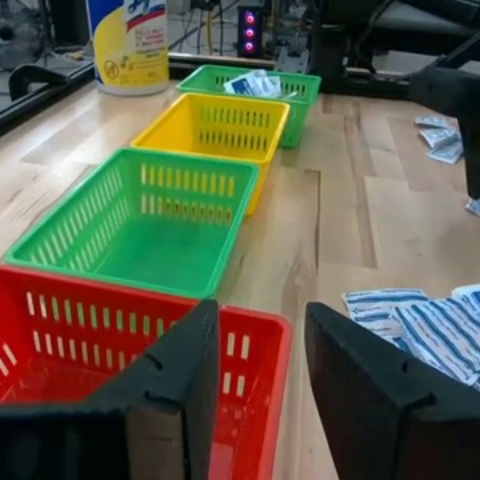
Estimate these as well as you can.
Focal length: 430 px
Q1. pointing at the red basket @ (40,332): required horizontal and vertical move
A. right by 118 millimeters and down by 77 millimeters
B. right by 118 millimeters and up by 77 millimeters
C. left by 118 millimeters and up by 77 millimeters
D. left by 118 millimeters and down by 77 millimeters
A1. D

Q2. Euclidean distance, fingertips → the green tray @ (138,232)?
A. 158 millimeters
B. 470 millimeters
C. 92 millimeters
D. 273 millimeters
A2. D

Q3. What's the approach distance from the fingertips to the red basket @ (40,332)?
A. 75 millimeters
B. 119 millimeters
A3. B

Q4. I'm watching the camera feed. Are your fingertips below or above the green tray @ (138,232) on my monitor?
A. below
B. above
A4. A

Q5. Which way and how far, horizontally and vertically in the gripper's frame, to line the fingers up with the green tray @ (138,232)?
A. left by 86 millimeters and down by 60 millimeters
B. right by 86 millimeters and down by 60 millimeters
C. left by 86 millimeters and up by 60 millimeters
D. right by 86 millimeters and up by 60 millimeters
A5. A

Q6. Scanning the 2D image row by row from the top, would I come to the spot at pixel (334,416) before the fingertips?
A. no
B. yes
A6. A

